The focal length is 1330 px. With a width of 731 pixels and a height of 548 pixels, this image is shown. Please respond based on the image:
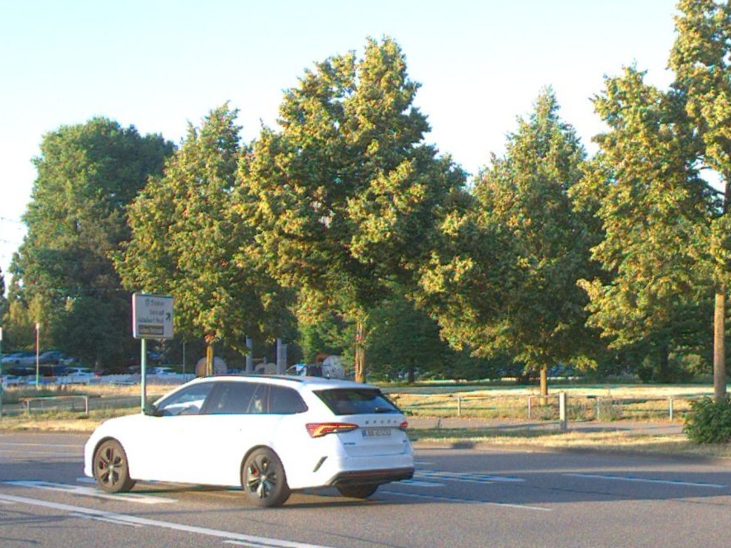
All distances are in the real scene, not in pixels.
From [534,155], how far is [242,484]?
84.5 feet

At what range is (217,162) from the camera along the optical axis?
44.9 metres

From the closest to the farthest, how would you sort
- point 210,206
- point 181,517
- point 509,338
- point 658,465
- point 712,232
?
point 181,517, point 658,465, point 712,232, point 509,338, point 210,206

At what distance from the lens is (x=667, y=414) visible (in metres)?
36.9

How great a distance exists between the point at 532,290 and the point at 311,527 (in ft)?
89.7

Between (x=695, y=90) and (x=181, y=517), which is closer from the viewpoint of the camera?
(x=181, y=517)

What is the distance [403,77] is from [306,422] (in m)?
19.9

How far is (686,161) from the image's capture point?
25.8 metres

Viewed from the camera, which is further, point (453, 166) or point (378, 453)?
point (453, 166)

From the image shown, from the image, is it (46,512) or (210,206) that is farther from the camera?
(210,206)

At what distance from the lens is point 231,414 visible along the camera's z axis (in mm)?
15712

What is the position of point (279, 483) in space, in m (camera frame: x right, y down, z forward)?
(-0.97, 2.25, 15.07)

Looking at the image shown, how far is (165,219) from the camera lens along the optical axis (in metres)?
45.2

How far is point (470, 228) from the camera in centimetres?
3378

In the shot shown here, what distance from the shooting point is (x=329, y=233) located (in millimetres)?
32791

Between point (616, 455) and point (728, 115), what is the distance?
6492 millimetres

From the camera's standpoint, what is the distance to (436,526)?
13.2 meters

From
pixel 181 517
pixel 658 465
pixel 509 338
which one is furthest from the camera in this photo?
pixel 509 338

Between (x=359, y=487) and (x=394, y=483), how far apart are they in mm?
385

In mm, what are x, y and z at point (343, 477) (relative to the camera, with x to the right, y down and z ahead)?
(-240, 2112, 14510)

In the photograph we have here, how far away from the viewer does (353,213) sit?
3176 centimetres

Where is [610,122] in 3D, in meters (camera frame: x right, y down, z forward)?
(4.72, -2.79, 25.61)

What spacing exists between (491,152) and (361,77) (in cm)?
829
